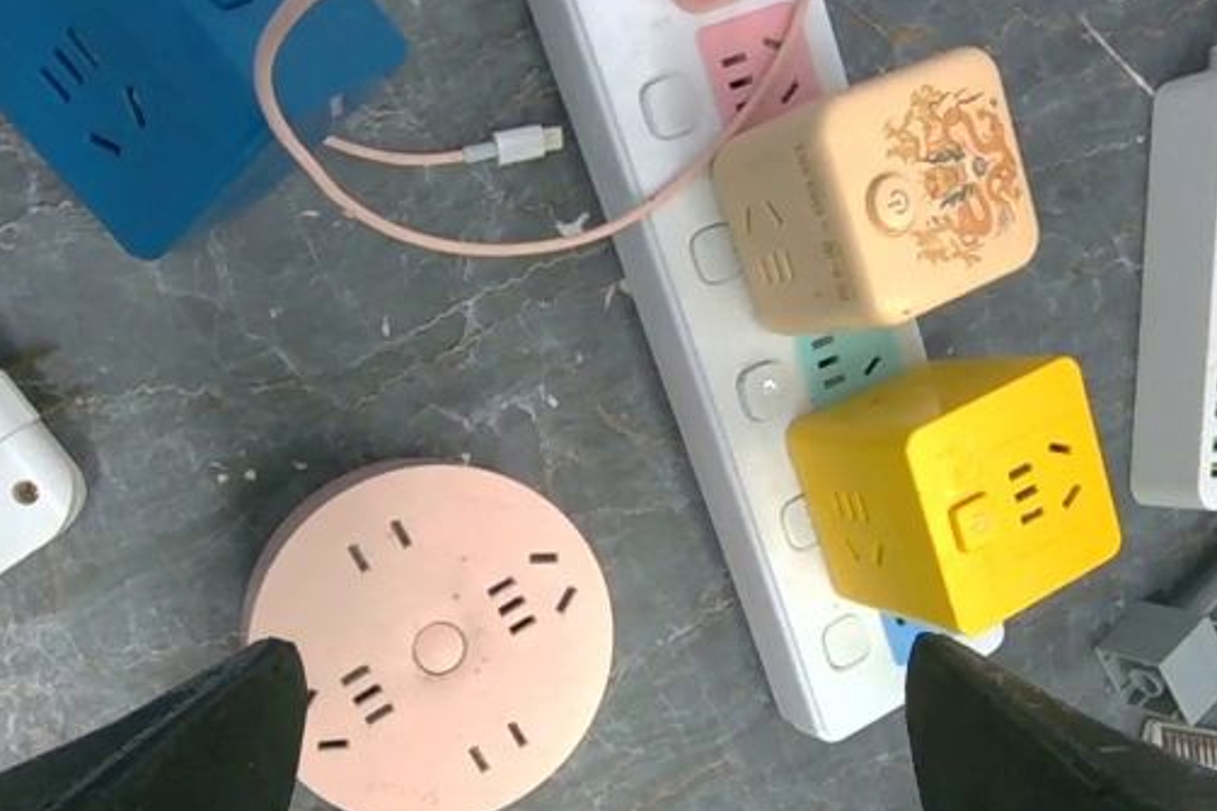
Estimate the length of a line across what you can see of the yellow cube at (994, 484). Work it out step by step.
True size ≈ 7.9 cm
Edge pixels: (821, 540), (1100, 451)
Size in pixels = √((1100 − 821)² + (540 − 451)²) = 293 px
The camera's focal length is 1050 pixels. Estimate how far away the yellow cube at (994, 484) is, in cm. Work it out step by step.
Distance = focal length × true size ÷ size in pixels = 1050 × 7.9 ÷ 293 = 28.3 cm
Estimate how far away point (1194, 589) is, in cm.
41.1
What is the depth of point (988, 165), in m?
0.256
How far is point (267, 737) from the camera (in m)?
0.134
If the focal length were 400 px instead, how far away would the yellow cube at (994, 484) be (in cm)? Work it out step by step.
Distance = focal length × true size ÷ size in pixels = 400 × 7.9 ÷ 293 = 10.8 cm
